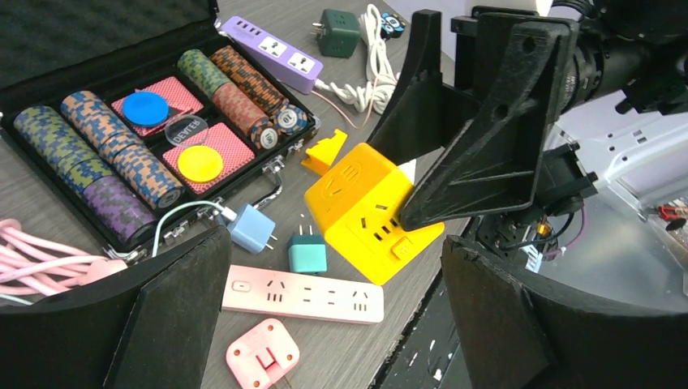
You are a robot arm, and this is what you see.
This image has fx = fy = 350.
### Find the left/right offset of the light blue charger relative to the tips of the gripper. Tell me briefly.
99 mm left or so.

### Horizontal alignment with the pink power strip requires moving which way, left or right? Tell me briefly.
It's left for the pink power strip.

### How far would the fingers have to move in a straight line to touch the teal plug adapter? Tell me briefly.
Something like 268 mm.

### What's the along-axis gap between the gripper tips and the light blue charger? Tell me briefly.
It's 142 mm.

### Along the direction of approach, how far does the pink power strip lie ahead of the tips? Tell me briefly.
Approx. 83 mm.

